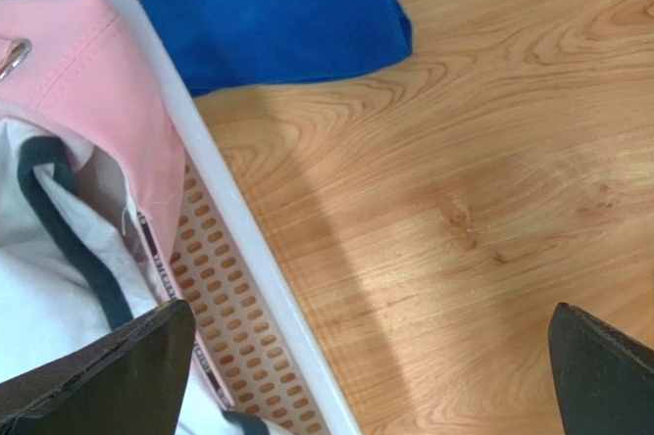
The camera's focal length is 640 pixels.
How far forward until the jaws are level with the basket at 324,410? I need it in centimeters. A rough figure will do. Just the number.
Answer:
6
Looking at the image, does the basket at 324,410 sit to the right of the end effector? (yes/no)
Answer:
no
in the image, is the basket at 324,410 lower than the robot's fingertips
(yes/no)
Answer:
yes
